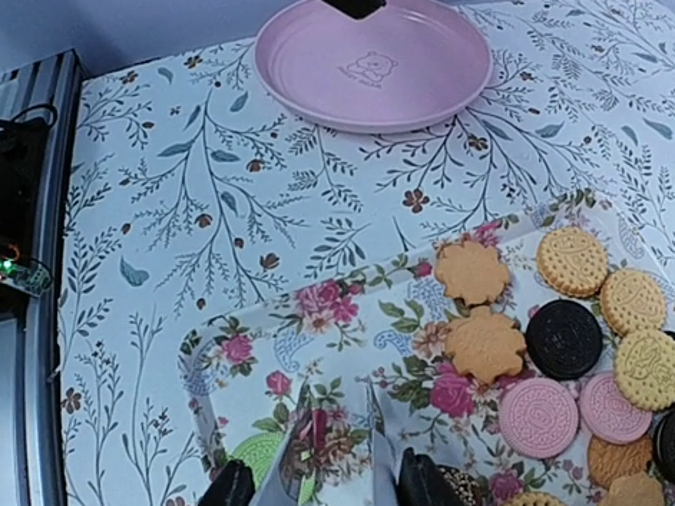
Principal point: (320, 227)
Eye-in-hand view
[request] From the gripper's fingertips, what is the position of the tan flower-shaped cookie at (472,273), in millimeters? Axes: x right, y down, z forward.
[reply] 86, -26, 176
